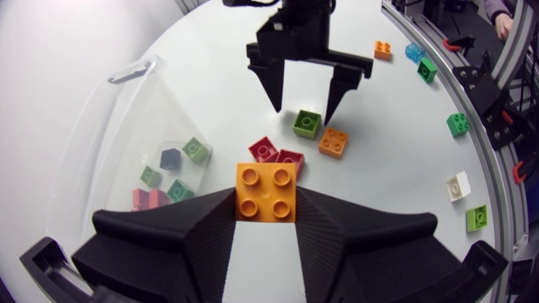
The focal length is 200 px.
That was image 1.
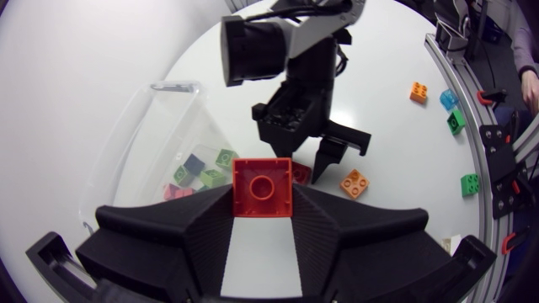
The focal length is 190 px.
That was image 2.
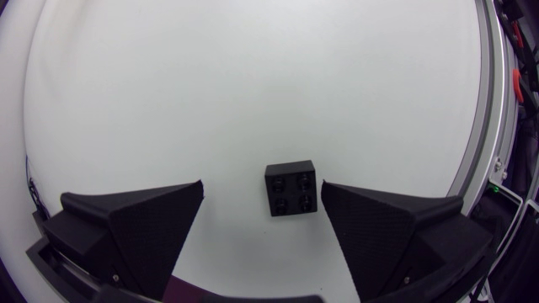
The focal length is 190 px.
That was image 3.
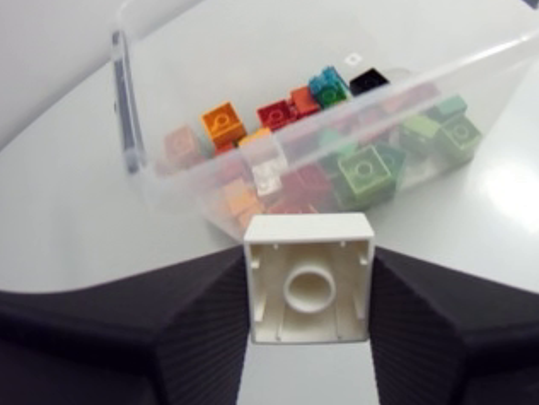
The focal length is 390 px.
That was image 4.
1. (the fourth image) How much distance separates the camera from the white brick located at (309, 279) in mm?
about 100 mm
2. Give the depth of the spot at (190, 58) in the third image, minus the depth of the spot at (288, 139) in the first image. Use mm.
-162 mm
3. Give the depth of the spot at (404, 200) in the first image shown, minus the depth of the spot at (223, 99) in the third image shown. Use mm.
77 mm
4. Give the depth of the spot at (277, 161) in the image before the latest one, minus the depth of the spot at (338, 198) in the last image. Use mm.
-144 mm
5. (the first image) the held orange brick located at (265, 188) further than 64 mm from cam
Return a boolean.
true
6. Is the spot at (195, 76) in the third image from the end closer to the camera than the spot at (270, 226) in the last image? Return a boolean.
false
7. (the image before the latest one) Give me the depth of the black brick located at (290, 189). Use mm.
about 115 mm
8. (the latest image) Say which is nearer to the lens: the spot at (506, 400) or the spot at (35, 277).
the spot at (506, 400)
